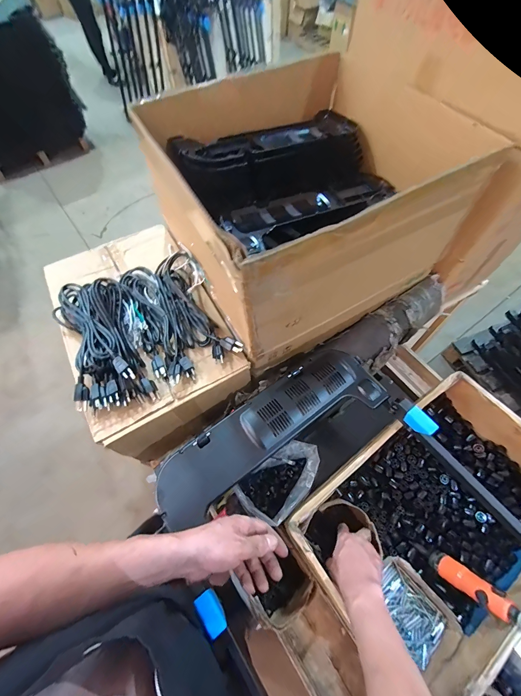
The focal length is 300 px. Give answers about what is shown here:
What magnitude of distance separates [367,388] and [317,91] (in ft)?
2.611

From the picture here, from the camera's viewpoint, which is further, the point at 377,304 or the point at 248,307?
the point at 377,304

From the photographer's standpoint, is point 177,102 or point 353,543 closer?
point 353,543

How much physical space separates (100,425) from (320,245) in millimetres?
538

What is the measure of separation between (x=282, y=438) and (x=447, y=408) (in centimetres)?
45.9

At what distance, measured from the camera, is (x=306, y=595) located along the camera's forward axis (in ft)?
2.028

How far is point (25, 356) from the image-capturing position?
182.0 centimetres

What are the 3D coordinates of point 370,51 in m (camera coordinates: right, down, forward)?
(0.266, -0.714, 0.715)

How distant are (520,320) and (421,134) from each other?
0.946m

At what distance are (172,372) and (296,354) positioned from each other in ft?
0.967

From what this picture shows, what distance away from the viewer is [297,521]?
1.828ft

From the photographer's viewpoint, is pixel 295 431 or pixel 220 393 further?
pixel 220 393

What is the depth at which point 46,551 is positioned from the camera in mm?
365

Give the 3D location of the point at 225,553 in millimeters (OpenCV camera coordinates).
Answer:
(-48, 279, 406)

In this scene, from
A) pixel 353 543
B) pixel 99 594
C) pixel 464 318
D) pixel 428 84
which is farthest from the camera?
pixel 464 318

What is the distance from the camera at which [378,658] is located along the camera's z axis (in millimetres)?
376

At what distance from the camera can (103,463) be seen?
4.938 feet

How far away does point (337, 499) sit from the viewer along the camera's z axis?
0.667 m

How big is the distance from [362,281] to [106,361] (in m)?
0.564

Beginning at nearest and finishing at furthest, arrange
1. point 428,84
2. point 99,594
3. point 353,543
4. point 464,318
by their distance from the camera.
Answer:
point 99,594 → point 353,543 → point 428,84 → point 464,318

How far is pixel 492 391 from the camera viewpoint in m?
1.419

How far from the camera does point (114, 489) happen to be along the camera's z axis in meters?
1.432

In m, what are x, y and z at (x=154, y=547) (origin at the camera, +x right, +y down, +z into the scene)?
(-0.140, 0.263, 0.394)
